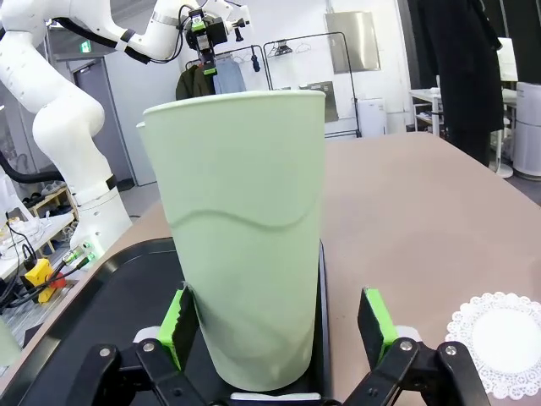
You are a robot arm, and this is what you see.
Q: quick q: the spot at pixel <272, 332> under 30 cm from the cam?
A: yes
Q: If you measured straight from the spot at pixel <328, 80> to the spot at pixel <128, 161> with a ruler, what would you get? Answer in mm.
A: 2968 mm
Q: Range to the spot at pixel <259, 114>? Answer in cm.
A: 8.9 cm
